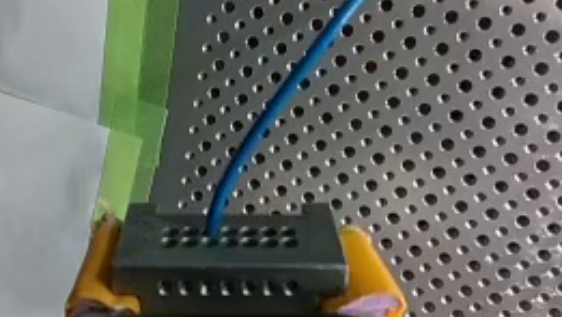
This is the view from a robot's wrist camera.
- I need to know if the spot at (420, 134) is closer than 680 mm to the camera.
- Yes
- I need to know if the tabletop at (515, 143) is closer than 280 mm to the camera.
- No
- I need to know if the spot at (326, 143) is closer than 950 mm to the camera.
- Yes
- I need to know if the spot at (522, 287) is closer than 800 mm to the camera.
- Yes
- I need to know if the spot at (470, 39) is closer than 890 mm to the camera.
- Yes
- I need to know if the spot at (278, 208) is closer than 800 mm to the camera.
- Yes
